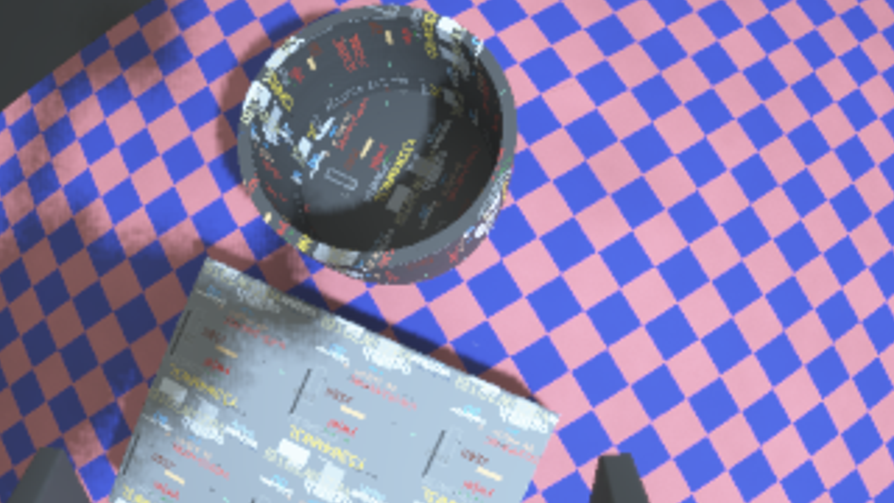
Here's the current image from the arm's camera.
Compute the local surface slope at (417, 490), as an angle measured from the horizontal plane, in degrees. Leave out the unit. 0
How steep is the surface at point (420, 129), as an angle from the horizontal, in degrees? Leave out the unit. 0
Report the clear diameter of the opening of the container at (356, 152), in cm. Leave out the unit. 9
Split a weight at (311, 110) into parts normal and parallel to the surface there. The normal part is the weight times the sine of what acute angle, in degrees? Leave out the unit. 4
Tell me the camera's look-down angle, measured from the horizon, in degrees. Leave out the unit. 79
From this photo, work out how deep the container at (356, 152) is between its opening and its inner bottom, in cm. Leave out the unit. 6
